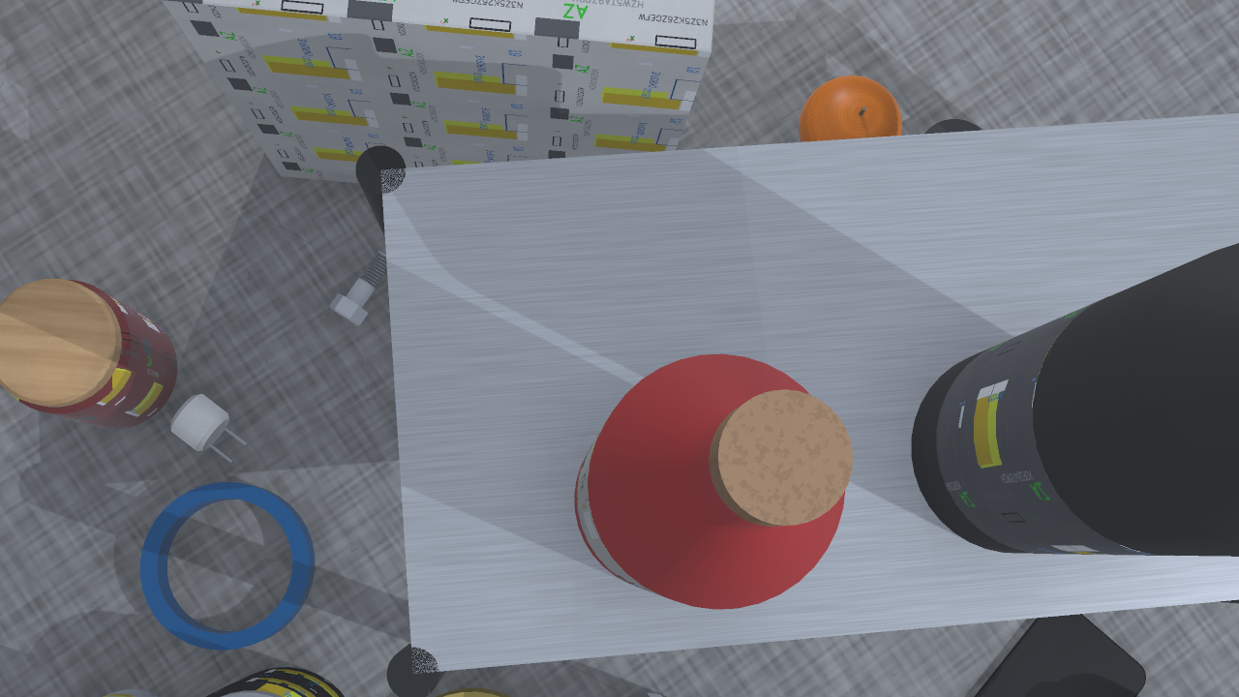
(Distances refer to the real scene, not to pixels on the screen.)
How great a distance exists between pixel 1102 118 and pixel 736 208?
391 millimetres

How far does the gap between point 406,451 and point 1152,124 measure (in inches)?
14.18

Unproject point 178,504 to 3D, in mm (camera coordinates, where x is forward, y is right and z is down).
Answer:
(838, -251, 89)

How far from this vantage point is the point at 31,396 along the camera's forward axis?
2.423 feet

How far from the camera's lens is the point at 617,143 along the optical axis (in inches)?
30.01

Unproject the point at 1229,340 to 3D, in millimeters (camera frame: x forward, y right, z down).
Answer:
(378, 157, -2)

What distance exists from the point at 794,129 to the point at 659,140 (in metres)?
0.188

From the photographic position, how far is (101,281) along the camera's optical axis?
0.876 metres

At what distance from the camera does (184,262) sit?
0.880m

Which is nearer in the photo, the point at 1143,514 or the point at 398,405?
the point at 1143,514

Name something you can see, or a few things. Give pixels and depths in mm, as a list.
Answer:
- bottle (714, 483): 337 mm

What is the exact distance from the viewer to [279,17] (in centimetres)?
61.3

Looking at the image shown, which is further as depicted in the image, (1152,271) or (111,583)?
(111,583)

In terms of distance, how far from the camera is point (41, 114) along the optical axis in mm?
887

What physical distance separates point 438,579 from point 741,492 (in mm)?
314

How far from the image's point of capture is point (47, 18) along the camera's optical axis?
0.895 meters

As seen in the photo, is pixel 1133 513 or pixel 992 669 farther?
pixel 992 669

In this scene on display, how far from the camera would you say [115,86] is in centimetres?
89.2
